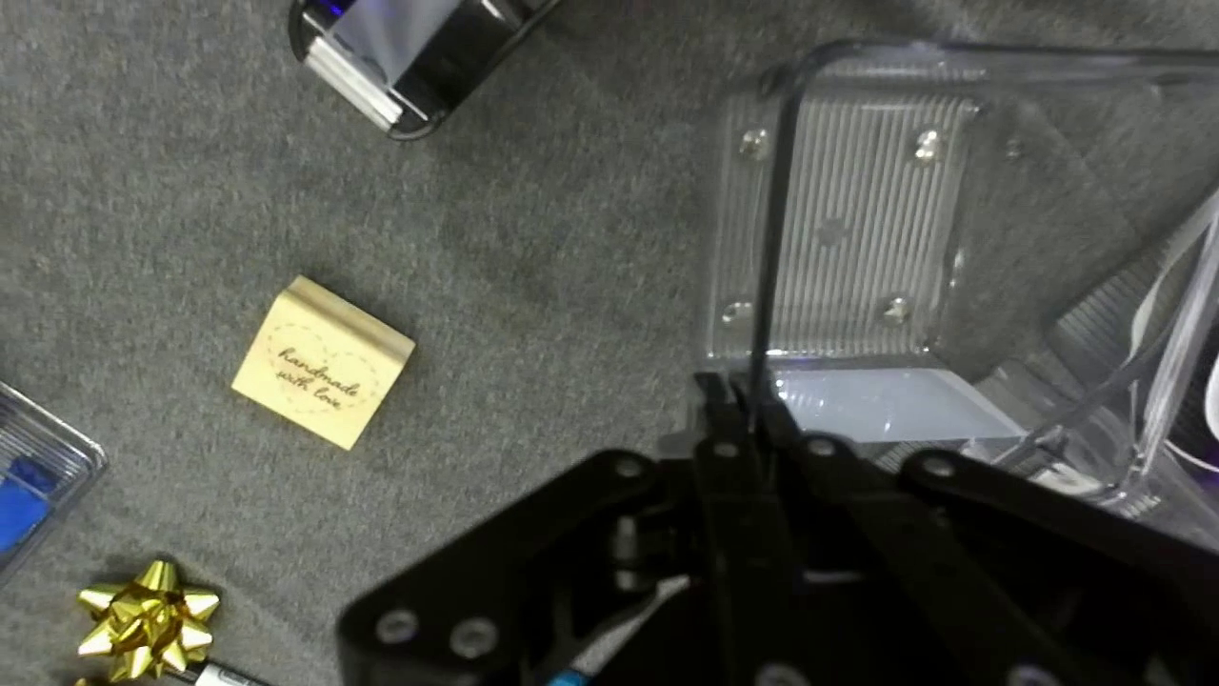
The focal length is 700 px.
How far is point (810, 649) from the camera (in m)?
0.07
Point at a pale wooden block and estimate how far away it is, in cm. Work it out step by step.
Location: (328, 355)
Edge pixels: (260, 327), (382, 399)
Span in the image = √((382 - 260)² + (399 - 327)²) = 142 px
True span ≈ 5.4 cm
Depth = focal length × true span / span in the image = 700 × 5.4 / 142 = 26.6 cm
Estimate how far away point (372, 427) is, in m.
0.32
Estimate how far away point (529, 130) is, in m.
0.25
